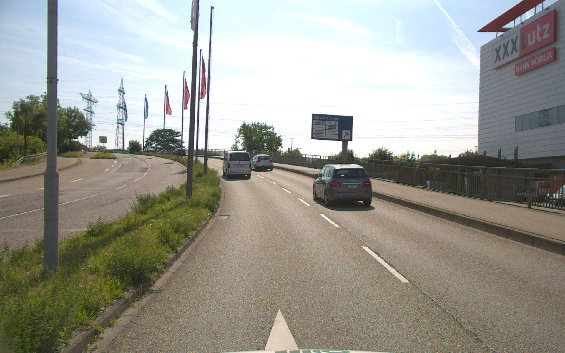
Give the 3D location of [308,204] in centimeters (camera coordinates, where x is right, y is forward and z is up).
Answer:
(86, 1885, -118)

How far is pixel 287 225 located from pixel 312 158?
34.8 m

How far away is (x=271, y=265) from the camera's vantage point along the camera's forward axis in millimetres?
7672

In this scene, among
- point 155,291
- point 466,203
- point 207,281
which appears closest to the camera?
point 155,291

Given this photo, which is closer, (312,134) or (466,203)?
(466,203)

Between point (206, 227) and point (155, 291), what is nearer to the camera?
point (155, 291)

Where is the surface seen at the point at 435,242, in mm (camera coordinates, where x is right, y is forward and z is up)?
(3139, 10019, -1381)

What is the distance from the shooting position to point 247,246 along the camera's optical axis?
379 inches

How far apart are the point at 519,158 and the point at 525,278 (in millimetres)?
80122

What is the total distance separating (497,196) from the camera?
17356mm

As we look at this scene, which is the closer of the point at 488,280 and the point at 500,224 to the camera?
the point at 488,280

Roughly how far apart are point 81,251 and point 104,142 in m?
69.4

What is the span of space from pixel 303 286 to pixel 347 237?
447cm

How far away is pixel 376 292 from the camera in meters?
6.03

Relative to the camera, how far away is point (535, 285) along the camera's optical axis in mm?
6442

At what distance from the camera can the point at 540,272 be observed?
7256 mm

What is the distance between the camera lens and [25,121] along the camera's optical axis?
47054 mm

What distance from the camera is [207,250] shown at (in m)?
8.95

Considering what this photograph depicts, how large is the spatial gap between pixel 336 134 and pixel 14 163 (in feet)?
87.5

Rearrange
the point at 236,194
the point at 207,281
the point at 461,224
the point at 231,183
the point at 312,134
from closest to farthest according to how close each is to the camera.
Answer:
the point at 207,281 → the point at 461,224 → the point at 236,194 → the point at 231,183 → the point at 312,134

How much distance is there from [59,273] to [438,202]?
13873 mm

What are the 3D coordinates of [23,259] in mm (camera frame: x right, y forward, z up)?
(-3466, 6247, -1078)

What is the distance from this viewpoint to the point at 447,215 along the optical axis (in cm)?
1422
